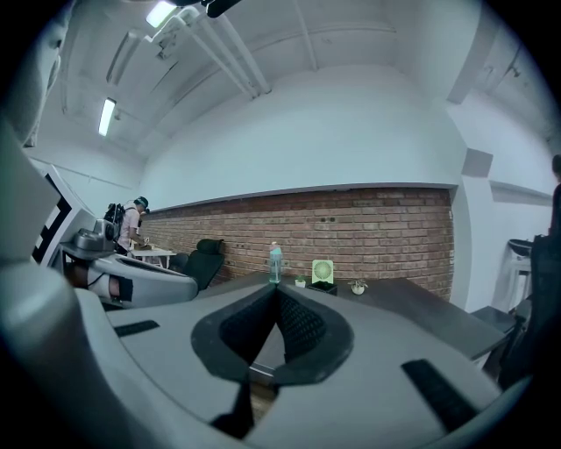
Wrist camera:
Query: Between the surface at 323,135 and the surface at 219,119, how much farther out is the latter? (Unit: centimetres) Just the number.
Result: 59.9
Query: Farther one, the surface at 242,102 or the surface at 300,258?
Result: surface at 242,102
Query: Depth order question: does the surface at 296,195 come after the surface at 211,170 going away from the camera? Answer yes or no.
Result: no
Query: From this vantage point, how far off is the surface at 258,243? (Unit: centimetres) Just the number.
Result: 119.5
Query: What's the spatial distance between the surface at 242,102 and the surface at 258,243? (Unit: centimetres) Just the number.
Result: 191.0
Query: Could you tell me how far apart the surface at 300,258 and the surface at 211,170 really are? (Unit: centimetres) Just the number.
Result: 136.0
